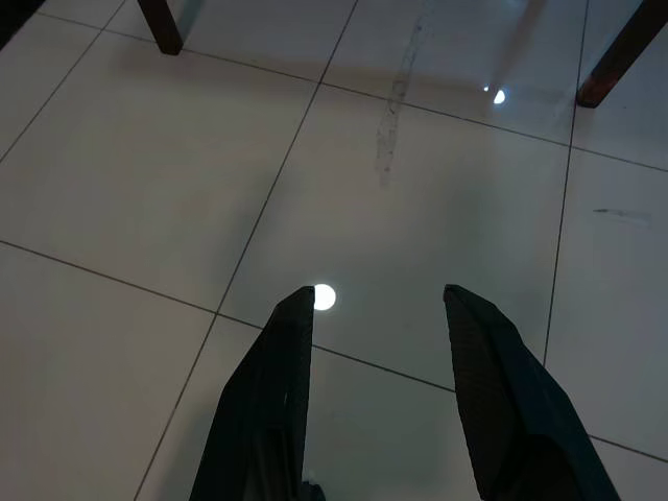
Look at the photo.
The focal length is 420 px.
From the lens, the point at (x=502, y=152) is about 87.5 cm away.
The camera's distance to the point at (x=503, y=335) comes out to 8.4 cm.
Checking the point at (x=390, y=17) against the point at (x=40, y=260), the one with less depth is the point at (x=40, y=260).
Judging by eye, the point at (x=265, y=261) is 78.8 cm from the camera.
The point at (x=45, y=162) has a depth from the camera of 88.1 cm.
